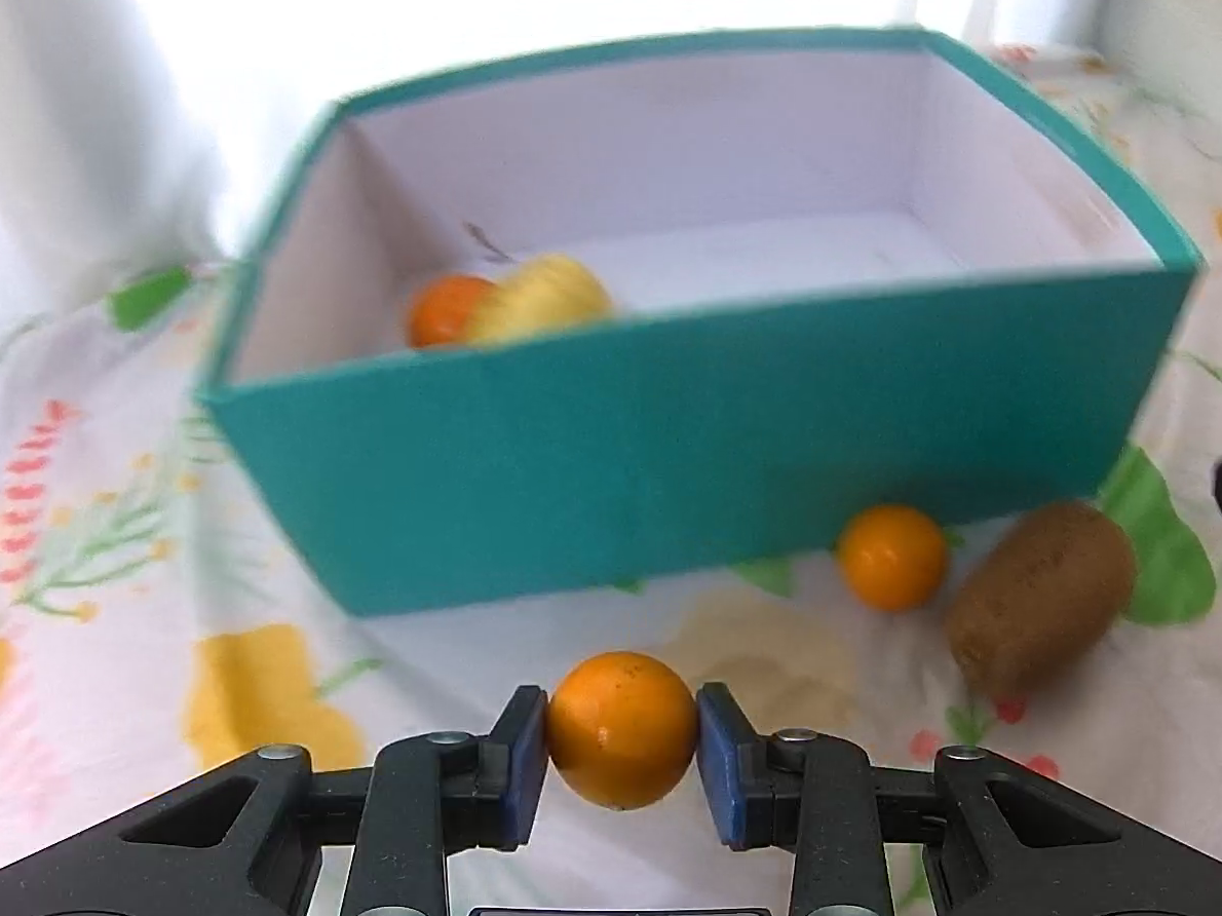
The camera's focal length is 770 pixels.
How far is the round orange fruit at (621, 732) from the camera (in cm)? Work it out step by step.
True size ≈ 2.9 cm
Opposite edges: (621, 651), (621, 809)
Size in pixels = 809 - 651 = 158 px
Distance = focal length × true size / size in pixels = 770 × 2.9 / 158 = 14.1 cm
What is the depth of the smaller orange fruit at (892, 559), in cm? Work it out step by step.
True size ≈ 3.3 cm
Opposite edges: (892, 505), (892, 611)
Size in pixels = 611 - 505 = 106 px
Distance = focal length × true size / size in pixels = 770 × 3.3 / 106 = 24.0 cm
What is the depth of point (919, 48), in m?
0.30
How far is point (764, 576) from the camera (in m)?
0.25
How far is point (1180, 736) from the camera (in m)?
0.19
